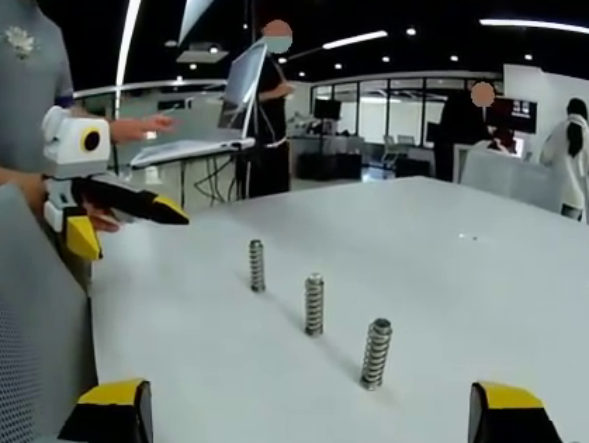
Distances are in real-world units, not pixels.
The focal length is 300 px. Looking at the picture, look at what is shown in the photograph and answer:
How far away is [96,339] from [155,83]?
16.977 ft

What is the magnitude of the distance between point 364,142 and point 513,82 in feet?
9.310

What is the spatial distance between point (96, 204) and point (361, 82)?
18.095ft

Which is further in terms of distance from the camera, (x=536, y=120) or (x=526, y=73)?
(x=526, y=73)

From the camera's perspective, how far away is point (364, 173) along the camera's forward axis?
504.2cm

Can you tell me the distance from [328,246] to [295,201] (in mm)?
307

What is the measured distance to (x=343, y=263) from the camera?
39.5 centimetres

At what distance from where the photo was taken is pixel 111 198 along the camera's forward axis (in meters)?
0.273

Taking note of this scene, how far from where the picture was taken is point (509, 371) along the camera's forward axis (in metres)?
0.178

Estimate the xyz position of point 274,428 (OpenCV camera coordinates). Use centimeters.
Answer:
(-1.3, 12.9, 15.4)

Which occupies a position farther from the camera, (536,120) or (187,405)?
(536,120)

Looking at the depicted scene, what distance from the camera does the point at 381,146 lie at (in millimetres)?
4981

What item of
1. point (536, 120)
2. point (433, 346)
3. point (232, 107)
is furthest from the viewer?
point (536, 120)

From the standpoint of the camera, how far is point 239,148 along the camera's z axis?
597 millimetres

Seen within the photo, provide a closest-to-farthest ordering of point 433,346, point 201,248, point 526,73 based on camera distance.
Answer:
point 433,346 < point 201,248 < point 526,73

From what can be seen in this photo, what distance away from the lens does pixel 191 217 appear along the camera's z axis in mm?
626

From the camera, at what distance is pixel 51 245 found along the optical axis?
0.266 metres

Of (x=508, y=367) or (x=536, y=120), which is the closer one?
(x=508, y=367)

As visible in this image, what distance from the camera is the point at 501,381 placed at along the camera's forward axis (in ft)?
0.555

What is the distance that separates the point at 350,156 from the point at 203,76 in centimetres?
289.8

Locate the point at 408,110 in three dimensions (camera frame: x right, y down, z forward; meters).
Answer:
(1.961, -1.999, 4.713)

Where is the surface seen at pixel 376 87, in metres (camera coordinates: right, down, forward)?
(1.438, -2.453, 4.873)

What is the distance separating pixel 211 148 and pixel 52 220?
0.404m
